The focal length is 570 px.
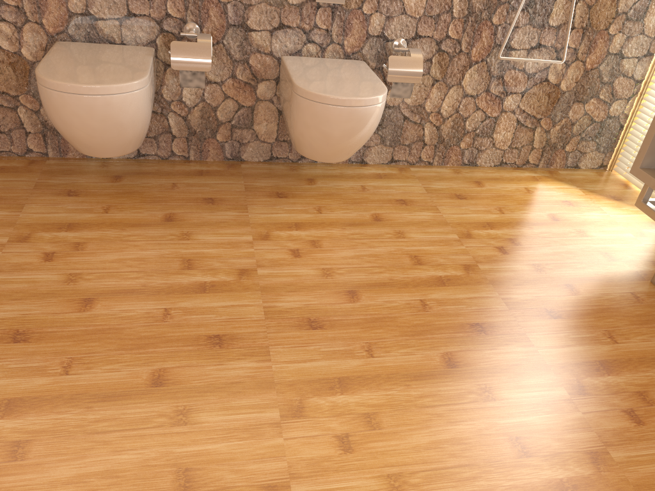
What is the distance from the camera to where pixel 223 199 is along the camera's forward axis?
7.69 ft

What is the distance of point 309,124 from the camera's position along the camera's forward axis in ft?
6.97

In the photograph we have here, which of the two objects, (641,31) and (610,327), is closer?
(610,327)

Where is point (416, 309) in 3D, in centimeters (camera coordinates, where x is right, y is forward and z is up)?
(30, 188, -21)

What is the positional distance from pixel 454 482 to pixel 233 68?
71.5 inches

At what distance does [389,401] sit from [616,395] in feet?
2.24

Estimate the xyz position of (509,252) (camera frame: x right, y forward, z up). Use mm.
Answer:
(722, 2250, -29)

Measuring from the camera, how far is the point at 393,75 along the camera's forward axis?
2.38m

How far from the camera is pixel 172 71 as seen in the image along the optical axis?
2.35 m

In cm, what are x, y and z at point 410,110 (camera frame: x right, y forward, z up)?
(39, 266, 63)

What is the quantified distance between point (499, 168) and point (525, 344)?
1.37 metres

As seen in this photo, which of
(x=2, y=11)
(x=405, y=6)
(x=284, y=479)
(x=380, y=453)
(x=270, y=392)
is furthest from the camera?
(x=405, y=6)

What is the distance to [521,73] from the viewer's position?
266 cm

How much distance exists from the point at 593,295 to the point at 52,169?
7.27 ft

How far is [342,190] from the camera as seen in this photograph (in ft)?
8.33

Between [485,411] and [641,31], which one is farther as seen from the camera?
[641,31]

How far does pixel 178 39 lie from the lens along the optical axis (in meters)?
2.29

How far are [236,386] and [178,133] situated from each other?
1.38 metres

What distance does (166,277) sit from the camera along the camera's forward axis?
187 centimetres

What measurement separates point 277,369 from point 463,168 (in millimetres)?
1719

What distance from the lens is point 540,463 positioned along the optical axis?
141 cm

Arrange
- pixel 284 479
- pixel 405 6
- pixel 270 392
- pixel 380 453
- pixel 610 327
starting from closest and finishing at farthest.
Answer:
pixel 284 479 → pixel 380 453 → pixel 270 392 → pixel 610 327 → pixel 405 6

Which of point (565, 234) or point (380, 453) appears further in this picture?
point (565, 234)
